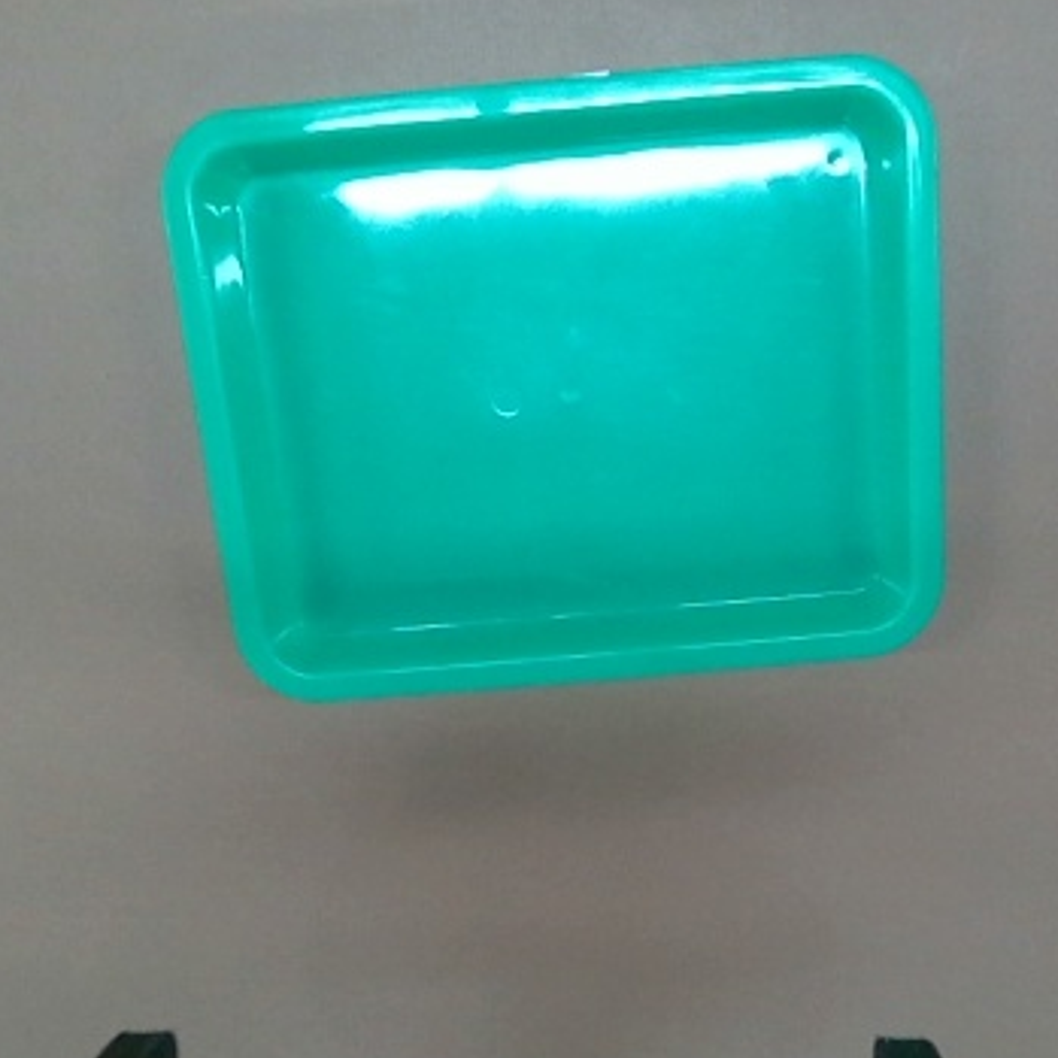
Quick one: is the tray under 10 cm wide? (yes/no)
No.
